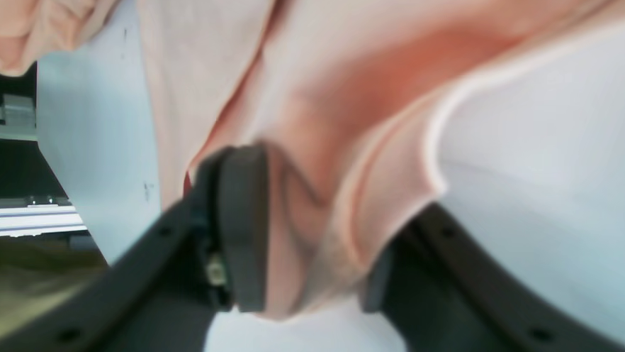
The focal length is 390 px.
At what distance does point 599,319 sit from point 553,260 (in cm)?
1.4

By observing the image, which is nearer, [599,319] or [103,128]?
[599,319]

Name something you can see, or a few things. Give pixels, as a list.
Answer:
- T-shirt [314, 45]

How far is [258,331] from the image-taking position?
17.2 centimetres

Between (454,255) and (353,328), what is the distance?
72 millimetres

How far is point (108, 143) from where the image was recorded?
1.030 ft

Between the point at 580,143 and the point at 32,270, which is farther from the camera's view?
the point at 32,270

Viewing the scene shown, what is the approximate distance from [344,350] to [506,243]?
0.238 feet

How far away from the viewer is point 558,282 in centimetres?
8.6

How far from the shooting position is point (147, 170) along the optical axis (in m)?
0.255

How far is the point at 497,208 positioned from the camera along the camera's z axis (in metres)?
0.088

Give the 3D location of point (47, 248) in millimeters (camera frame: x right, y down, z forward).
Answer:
(-644, 175, 923)

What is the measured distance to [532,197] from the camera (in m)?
0.088

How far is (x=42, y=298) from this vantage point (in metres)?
0.833

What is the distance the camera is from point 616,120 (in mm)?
78

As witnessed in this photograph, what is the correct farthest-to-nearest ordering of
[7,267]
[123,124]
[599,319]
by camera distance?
[7,267] > [123,124] > [599,319]

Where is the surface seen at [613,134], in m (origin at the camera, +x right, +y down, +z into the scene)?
(0.061, -0.008, 0.079)

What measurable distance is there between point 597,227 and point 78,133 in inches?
16.69
